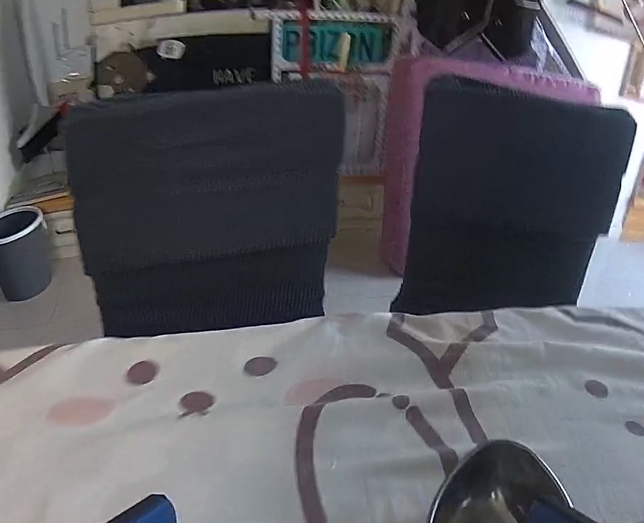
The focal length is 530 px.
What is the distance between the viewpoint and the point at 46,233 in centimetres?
179.0

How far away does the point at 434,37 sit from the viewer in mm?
1602

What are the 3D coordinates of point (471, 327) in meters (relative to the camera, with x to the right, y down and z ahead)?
(0.120, 0.051, 0.415)

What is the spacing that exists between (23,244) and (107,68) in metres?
0.67

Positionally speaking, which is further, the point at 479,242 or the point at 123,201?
the point at 479,242

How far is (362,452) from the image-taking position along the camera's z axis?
30.7cm

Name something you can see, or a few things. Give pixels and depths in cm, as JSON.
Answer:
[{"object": "bear-print tablecloth", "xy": [246, 447], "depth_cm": 30.8}, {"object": "grey bin", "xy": [18, 251], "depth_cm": 162.2}]

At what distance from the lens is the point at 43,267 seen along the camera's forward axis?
1.74 metres

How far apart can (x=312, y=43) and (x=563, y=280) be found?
3.724 ft

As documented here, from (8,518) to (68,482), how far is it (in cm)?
4.6

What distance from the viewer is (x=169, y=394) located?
0.34 meters

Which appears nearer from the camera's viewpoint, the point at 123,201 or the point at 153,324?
the point at 123,201

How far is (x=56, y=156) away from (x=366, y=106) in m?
1.20

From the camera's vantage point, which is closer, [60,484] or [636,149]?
[60,484]

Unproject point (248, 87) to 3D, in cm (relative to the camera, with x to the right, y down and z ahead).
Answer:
(-9.7, -23.3, 67.9)

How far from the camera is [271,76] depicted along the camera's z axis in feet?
5.65

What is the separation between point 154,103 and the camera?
0.65 metres

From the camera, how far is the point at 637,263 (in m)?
2.01
